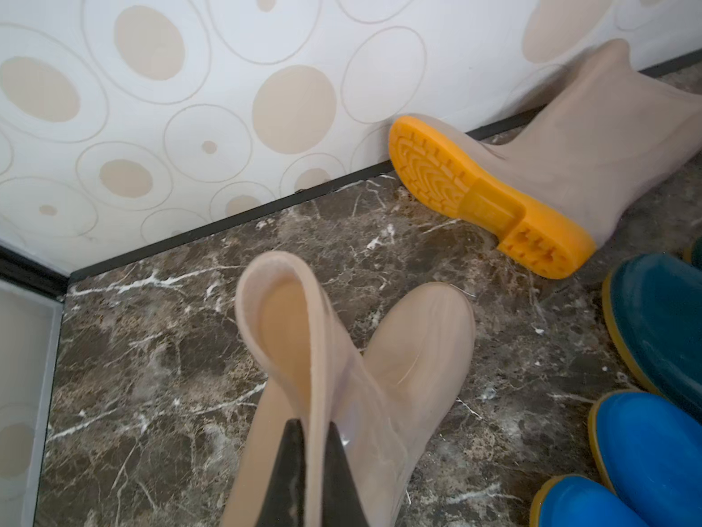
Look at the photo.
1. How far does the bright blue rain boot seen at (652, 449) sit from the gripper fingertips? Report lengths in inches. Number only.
11.6
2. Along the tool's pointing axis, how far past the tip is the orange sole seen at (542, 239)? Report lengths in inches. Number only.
8.1
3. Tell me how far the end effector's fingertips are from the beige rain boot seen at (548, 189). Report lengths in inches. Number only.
13.1
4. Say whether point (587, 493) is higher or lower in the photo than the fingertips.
lower
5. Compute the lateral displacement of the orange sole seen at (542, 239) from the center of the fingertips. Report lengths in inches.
right by 8.8
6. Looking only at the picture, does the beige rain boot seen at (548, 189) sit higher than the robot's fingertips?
yes
